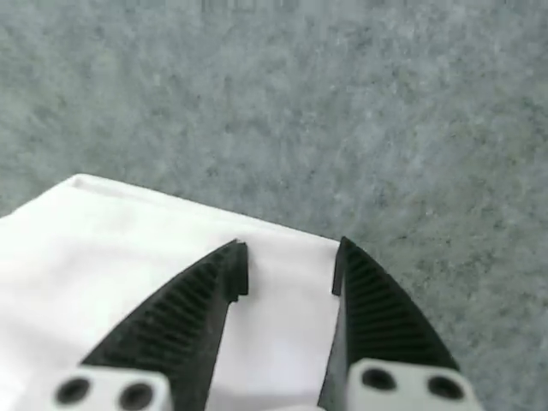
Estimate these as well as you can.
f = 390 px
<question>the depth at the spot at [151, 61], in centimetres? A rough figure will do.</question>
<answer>12 cm</answer>
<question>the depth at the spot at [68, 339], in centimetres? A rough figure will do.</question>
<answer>12 cm</answer>
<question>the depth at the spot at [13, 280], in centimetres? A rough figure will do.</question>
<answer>12 cm</answer>
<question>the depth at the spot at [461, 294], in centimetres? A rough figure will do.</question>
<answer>13 cm</answer>
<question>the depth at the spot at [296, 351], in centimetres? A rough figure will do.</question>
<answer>13 cm</answer>
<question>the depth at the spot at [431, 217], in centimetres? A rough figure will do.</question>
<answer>13 cm</answer>
